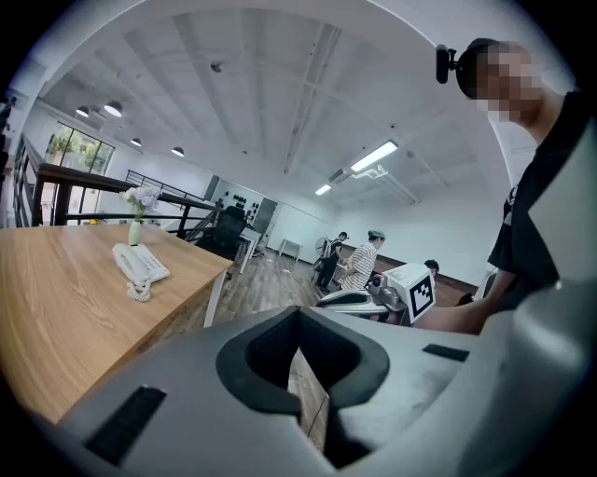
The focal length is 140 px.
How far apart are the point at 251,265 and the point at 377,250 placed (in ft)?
9.02

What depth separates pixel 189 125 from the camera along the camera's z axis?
139.90 inches

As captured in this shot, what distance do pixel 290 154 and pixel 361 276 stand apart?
405.9cm

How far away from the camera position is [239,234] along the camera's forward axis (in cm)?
227.9

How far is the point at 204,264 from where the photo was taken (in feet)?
2.45

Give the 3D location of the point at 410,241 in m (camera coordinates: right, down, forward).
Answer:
(2.265, 0.063, 2.371)

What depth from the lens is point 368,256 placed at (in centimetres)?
153.8

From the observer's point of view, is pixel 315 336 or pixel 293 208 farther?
pixel 293 208

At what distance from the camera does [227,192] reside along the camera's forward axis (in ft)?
18.65

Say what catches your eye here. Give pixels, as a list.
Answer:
- telephone (140, 267)

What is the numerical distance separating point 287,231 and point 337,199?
7.911ft

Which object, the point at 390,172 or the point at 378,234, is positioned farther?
the point at 390,172

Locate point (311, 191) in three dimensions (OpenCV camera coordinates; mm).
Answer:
(585, -1979, 5717)

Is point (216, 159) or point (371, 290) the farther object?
point (216, 159)

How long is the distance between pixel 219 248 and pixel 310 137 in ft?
10.60

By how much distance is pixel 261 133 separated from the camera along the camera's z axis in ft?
11.86

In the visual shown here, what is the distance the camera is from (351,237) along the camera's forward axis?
4.38m

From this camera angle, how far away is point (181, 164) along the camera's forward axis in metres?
4.70
